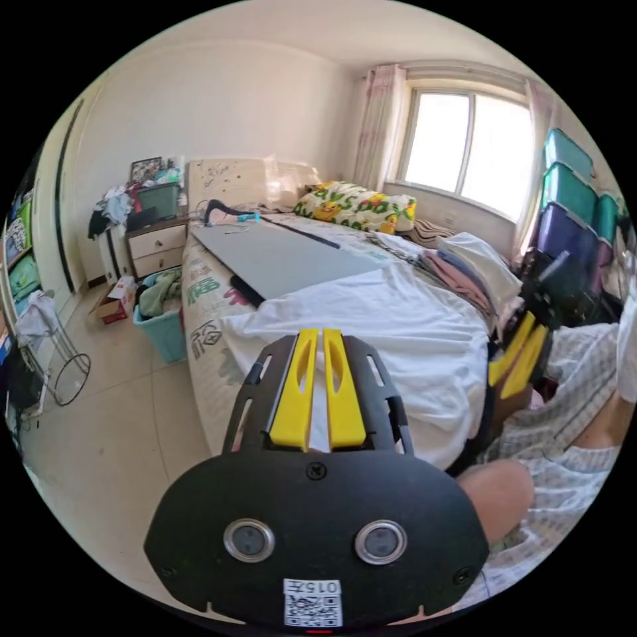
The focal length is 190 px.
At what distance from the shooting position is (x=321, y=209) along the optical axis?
1.590m

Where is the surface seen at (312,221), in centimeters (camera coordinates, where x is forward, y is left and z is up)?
(152.5, 6.6, 91.3)

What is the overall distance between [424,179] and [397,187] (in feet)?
1.382

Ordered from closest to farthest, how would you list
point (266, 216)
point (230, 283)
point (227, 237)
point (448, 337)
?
point (448, 337)
point (230, 283)
point (227, 237)
point (266, 216)

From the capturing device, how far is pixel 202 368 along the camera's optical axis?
258 millimetres

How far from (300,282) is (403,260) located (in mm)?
640

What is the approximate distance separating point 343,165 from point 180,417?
11.160 feet

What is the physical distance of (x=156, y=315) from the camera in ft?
2.222

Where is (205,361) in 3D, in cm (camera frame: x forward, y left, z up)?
(26.4, 18.5, -6.1)

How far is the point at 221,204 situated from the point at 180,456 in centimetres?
183.3

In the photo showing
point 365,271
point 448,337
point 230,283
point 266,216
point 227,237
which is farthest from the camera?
point 266,216

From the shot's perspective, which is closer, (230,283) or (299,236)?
(230,283)

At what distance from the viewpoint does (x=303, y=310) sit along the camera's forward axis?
30.7cm

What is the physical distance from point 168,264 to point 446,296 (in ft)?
6.684

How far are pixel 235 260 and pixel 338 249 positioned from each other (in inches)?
18.57

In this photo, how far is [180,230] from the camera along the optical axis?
1245 mm

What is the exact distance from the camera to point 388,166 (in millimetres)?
1771

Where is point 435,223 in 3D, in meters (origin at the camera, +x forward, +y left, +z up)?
(1.653, -1.276, 1.105)

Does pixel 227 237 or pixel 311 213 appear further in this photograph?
pixel 311 213

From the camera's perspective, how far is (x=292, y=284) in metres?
0.467

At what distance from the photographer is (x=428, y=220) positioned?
1696 mm

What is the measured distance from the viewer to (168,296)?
2.407 feet

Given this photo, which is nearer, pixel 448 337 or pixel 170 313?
pixel 448 337
